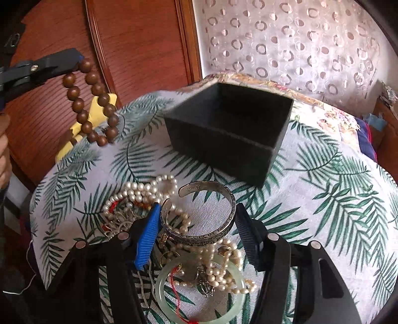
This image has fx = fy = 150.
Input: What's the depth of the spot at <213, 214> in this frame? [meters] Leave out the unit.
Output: 0.145
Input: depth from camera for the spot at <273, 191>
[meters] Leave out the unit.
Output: 0.150
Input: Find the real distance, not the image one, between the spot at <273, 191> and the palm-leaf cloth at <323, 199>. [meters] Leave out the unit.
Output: 0.067
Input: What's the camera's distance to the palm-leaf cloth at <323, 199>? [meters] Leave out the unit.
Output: 0.130
